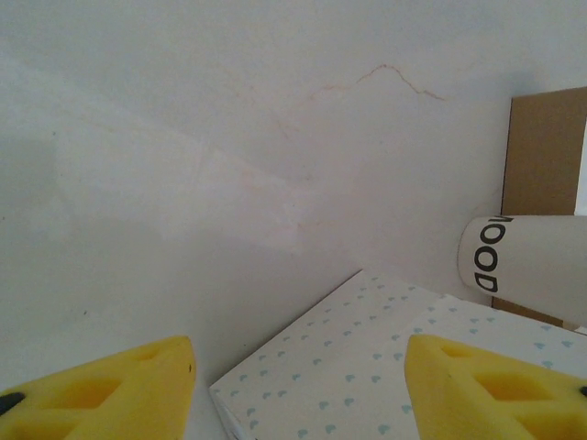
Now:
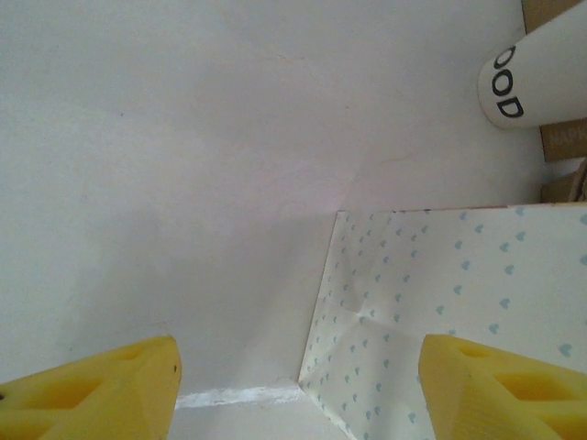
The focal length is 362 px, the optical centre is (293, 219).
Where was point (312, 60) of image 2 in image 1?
[326, 229]
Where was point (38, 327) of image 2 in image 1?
out of view
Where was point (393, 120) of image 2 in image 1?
[386, 289]
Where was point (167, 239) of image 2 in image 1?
out of view
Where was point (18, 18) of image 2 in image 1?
out of view
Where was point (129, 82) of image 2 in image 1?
[106, 268]
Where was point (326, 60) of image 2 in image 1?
[340, 228]
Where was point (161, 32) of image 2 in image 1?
[163, 197]
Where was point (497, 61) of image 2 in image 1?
[484, 234]
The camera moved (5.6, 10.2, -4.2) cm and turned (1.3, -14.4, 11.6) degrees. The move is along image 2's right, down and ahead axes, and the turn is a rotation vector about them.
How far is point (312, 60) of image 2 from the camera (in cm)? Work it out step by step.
In image 1: (326, 229)
Lens distortion: small
With the camera's turn undone = (326, 229) rotated by (-1.3, 14.4, -11.6) degrees = (424, 221)
Disparity in y = 221 − 60 = 161 px
Pixels from centre = 221 − 219 = 2 px
Depth = (focal length × move down − pixels from centre × move ahead) ÷ disparity = (362 × 10.2 − 2 × (-4.2)) ÷ 161 = (3692.4 − (-8.4)) ÷ 161 = 3700.8 ÷ 161 = 23.0 cm
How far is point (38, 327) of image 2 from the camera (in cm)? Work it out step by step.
In image 1: out of view, so can't triangulate
Depth ≈ 16.4 cm
